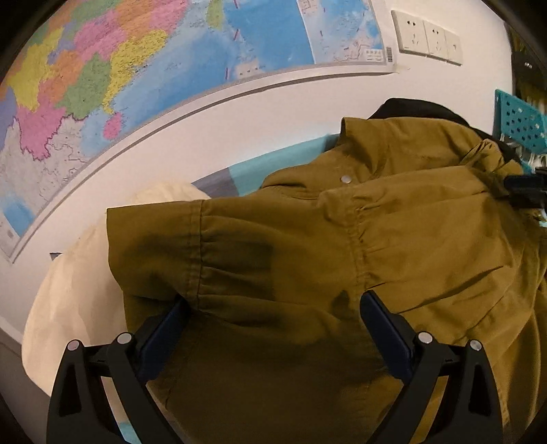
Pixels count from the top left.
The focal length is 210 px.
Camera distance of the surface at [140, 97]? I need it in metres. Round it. 0.19 meters.
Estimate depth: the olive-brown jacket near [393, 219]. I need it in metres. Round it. 0.13 meters.
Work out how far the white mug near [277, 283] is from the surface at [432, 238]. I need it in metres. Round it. No white mug in this image.
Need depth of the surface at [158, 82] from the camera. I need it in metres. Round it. 0.18 meters.
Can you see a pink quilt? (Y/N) N.
